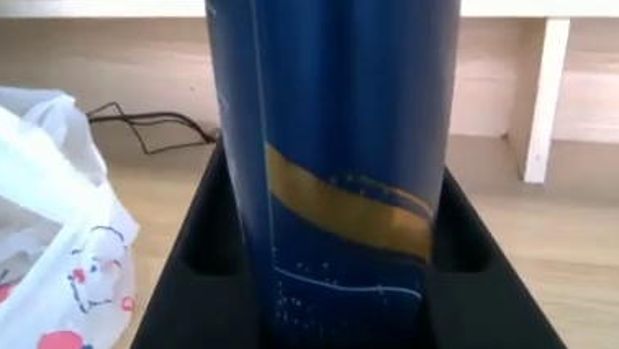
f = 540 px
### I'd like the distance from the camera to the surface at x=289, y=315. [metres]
About 0.073 metres.

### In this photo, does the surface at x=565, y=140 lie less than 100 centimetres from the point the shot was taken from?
Yes

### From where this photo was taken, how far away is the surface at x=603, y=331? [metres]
0.353 metres or so.

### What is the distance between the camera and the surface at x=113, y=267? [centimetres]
It's roughly 35.3 centimetres from the lens.

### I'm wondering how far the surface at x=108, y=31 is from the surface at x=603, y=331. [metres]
roughly 0.583 metres

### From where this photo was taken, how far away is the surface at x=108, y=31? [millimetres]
About 634 millimetres from the camera.

